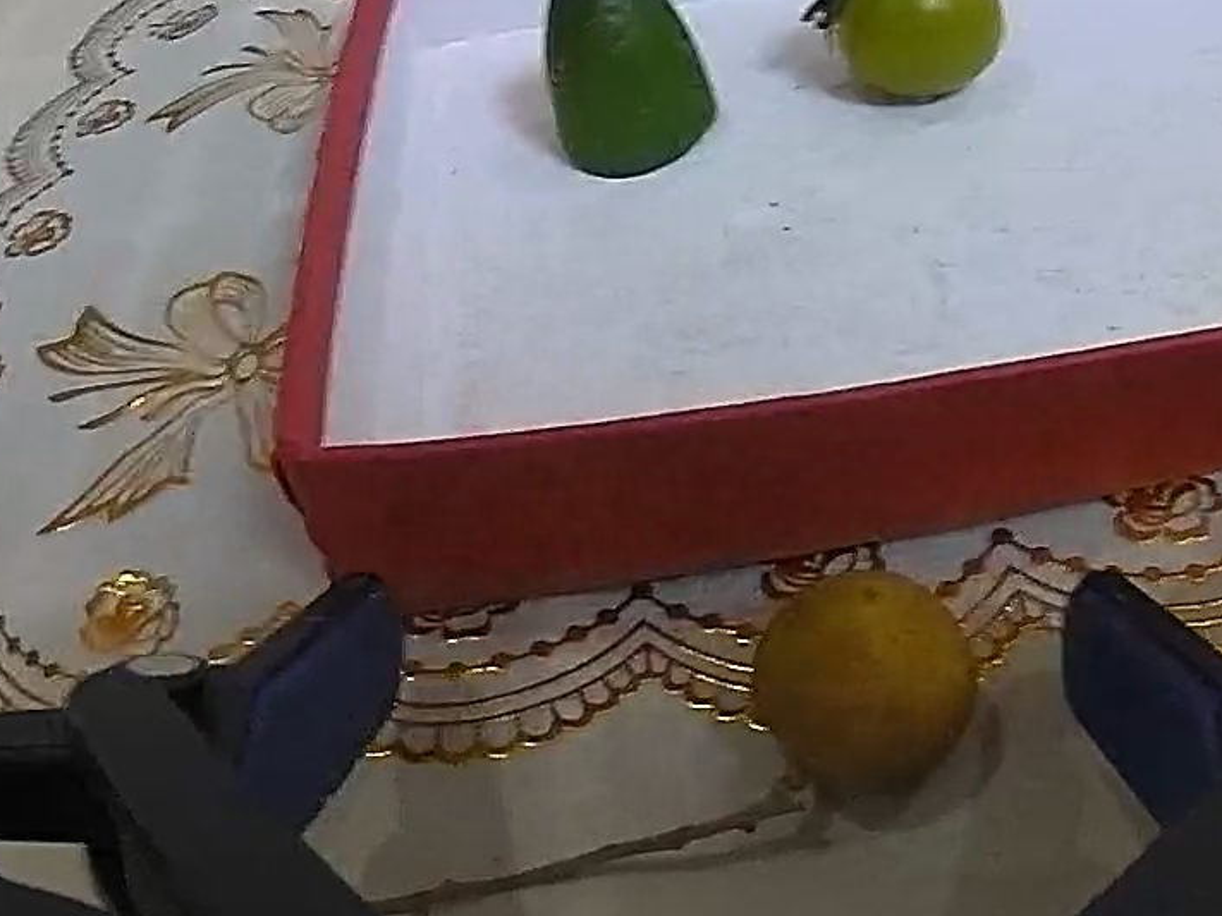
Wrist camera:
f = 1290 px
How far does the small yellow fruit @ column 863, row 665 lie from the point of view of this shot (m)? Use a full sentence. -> The z-distance from the camera to the small yellow fruit @ column 863, row 665 is 0.143 m.
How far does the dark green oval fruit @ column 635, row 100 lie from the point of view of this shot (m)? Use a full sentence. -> The z-distance from the camera to the dark green oval fruit @ column 635, row 100 is 0.250 m.
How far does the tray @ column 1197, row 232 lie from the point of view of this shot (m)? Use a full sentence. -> The z-distance from the camera to the tray @ column 1197, row 232 is 0.232 m.
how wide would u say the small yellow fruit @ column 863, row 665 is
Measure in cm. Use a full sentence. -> To fit around the small yellow fruit @ column 863, row 665, the fingers should spread 2.5 cm.
